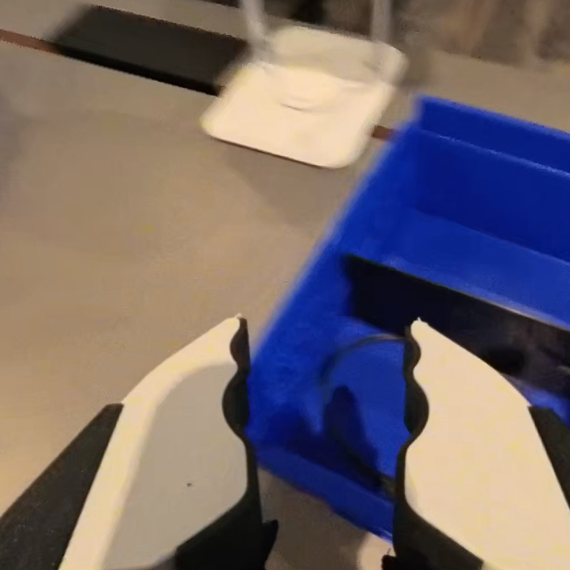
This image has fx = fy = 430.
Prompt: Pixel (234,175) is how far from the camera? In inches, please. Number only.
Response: 18.7

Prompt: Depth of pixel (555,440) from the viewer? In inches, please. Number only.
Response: 2.9

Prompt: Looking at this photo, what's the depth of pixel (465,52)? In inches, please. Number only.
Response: 72.9

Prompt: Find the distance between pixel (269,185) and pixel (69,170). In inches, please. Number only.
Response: 8.4

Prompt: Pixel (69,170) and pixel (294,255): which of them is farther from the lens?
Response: pixel (69,170)

